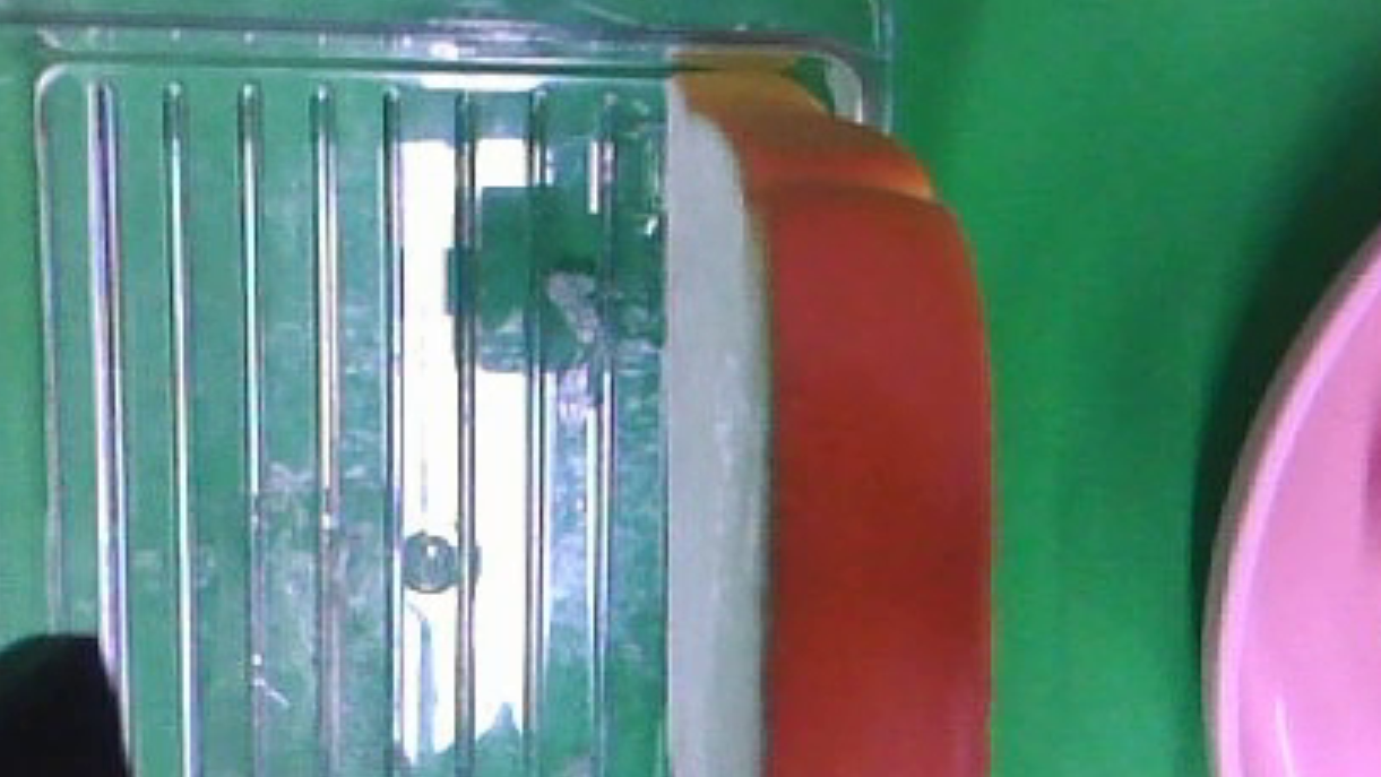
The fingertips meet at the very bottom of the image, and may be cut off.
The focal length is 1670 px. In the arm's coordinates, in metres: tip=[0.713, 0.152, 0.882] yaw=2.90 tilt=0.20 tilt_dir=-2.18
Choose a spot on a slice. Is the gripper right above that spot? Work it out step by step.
Slice: pixel (826, 357)
Spot straight below the gripper: (784, 667)
Offset right in the picture ≈ 0.003 m
Offset up in the picture ≈ 0.024 m
Picture right, in the arm's axes = (cos(yaw), sin(yaw)) = (cos(2.90), sin(2.90)) = (-0.971, 0.239)
Picture up, in the arm's axes = (-sin(yaw), cos(yaw)) = (-0.239, -0.971)
Move = offset right · picture right + offset up · picture up = 0.003 · (-0.971, 0.239) + 0.024 · (-0.239, -0.971) = (-0.009, -0.023) m
New position = tip + move = (0.713, 0.152) + (-0.009, -0.023) = (0.704, 0.129) m
Length of the move = √((-0.009)² + (-0.023)²) = 0.025 m
Lined up (within 0.02 m)? 0.025 ≥ 0.02, so no
